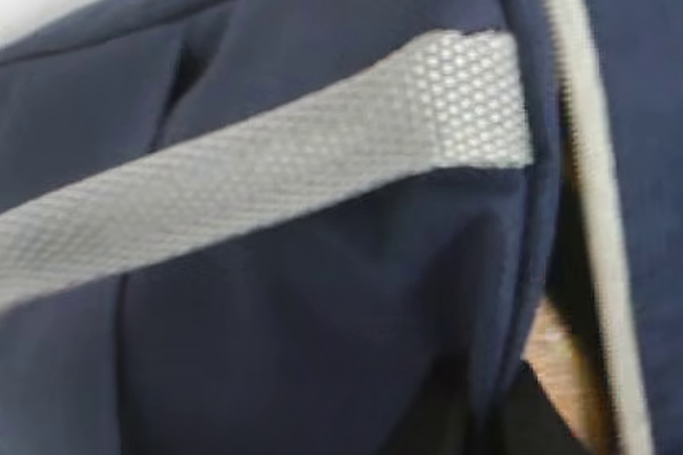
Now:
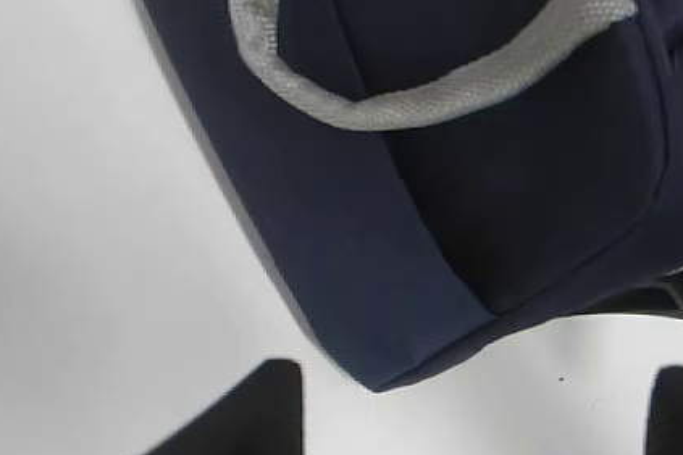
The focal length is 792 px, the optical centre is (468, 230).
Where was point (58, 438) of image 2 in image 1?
out of view
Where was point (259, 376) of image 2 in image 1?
on the gripper
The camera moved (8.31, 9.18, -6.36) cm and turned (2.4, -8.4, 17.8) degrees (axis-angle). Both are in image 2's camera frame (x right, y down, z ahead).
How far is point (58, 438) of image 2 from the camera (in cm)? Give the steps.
Same point in image 1: out of view, so can't triangulate
Depth by eye ~ 31.2 cm
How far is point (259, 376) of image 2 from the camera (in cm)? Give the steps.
Same point in image 1: it moves with the camera, so can't triangulate
Depth by eye ~ 10.9 cm
